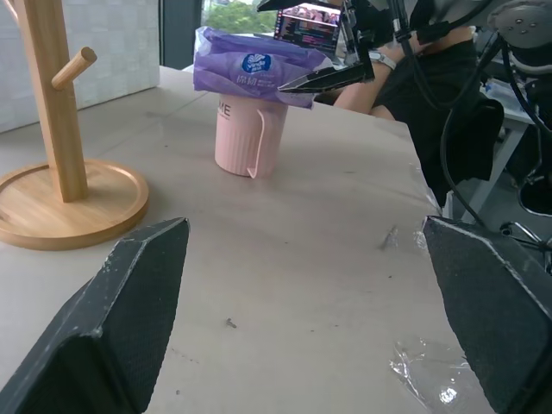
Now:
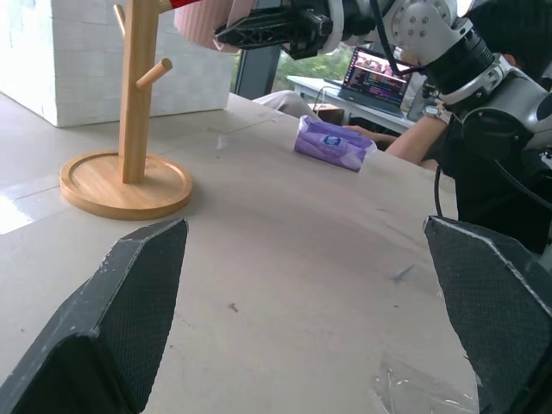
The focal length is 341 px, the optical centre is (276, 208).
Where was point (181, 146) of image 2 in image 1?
[120, 140]
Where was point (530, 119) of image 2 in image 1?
moved
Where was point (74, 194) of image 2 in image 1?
[6, 231]
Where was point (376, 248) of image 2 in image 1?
[355, 217]
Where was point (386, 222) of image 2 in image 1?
[357, 185]
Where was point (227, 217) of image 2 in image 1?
[194, 217]
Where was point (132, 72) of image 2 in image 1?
[42, 67]
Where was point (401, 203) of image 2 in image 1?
[365, 161]
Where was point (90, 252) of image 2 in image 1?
[46, 299]
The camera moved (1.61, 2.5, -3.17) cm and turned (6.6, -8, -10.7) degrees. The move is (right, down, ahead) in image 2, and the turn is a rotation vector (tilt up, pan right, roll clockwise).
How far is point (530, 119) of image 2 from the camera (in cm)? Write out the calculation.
Same point in image 1: it moved, so can't triangulate
Depth ≈ 32.3 cm
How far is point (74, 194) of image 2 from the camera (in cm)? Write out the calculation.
Same point in image 1: (6, 231)
Lens distortion: too large to triangulate
Depth ≈ 30.2 cm
